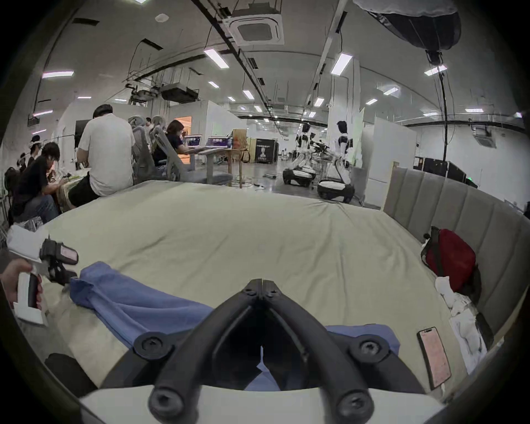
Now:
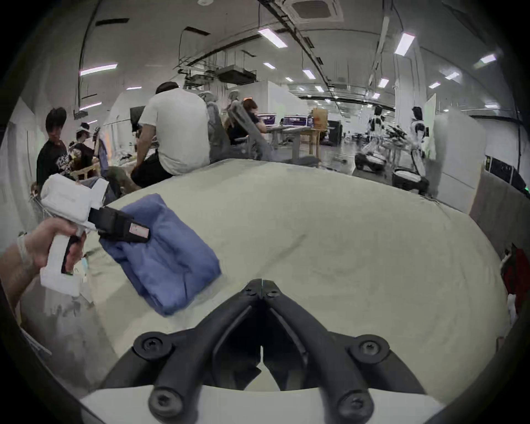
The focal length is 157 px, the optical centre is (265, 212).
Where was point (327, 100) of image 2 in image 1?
[266, 119]
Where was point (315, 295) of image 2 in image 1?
[150, 274]
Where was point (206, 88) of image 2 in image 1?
[150, 104]
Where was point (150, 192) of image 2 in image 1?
[81, 211]
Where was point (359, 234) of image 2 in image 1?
[212, 236]
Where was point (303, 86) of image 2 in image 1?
[245, 106]
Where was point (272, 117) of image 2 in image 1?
[198, 138]
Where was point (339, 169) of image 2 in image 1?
[267, 185]
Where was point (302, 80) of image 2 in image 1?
[243, 100]
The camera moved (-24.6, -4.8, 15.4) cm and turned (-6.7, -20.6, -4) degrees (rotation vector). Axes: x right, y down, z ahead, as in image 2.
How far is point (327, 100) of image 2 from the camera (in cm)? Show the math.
Same point in image 1: (266, 119)
Lens distortion: too large to triangulate
Depth by eye: about 585.9 cm
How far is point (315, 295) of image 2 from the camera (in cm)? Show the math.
Same point in image 1: (150, 274)
Lens distortion: too large to triangulate
Depth by eye: about 23.3 cm
